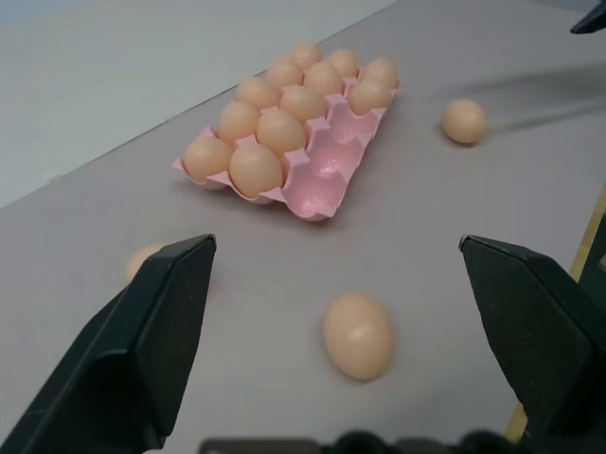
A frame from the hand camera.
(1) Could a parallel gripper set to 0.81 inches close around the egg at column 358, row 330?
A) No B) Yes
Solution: A
